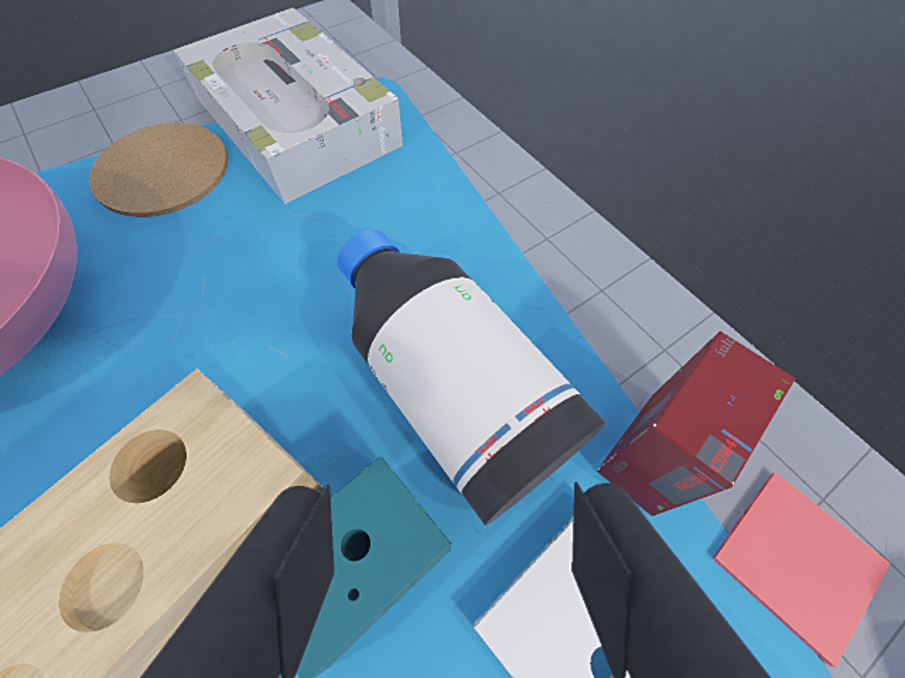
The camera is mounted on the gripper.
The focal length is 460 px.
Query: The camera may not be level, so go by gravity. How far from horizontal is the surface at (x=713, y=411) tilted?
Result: 0 degrees.
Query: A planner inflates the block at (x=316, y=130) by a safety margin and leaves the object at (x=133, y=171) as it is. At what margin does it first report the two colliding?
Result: 0.7 centimeters.
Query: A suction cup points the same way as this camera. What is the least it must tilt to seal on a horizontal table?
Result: 29 degrees.
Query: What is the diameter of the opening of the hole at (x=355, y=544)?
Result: 1.1 centimeters.
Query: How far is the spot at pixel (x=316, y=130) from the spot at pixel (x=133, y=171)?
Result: 13.2 centimeters.
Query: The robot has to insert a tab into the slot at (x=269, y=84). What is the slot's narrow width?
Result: 4.3 centimeters.
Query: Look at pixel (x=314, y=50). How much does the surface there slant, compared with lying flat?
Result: 0 degrees.
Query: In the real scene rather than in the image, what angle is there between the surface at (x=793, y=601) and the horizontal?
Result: 0 degrees.
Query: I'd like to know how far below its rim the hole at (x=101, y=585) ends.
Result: 0.6 centimeters.
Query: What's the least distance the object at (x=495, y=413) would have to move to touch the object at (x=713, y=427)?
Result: 1.1 centimeters.
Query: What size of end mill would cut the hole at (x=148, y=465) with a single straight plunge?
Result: 2.7 centimeters.
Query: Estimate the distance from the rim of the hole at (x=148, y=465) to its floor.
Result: 3.8 centimeters.
